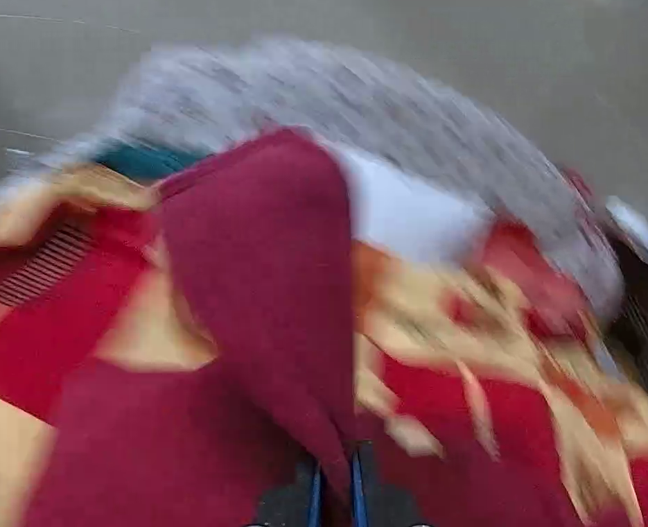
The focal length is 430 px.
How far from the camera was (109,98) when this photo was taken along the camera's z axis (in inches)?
41.07

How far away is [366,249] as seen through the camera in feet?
1.884

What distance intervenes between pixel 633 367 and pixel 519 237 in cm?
61.2

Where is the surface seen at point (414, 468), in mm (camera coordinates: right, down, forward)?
(73, 162, 308)

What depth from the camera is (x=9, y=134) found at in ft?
3.466

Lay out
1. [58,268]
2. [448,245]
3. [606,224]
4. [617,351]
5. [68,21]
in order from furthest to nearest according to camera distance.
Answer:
[606,224], [617,351], [68,21], [448,245], [58,268]

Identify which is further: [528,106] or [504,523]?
[528,106]

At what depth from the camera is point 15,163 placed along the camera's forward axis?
1102 mm

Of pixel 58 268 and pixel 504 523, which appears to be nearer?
pixel 504 523

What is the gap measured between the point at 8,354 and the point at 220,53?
0.813 meters

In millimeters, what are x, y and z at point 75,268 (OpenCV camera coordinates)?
(-241, -5, 366)

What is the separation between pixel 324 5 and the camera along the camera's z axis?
3.171 ft

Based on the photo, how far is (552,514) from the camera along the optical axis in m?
0.299

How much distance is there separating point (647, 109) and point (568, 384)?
1.092 metres

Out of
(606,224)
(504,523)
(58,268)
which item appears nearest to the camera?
(504,523)

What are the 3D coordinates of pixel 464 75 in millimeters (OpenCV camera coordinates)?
(372, -528, 1048)

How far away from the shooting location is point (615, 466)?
484mm

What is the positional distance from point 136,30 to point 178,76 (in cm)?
38.1

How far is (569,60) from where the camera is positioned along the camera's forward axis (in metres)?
1.011

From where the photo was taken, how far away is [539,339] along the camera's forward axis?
2.571 feet

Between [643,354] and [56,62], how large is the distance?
1946mm

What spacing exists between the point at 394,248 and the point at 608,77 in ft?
3.208

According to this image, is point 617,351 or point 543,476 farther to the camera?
point 617,351
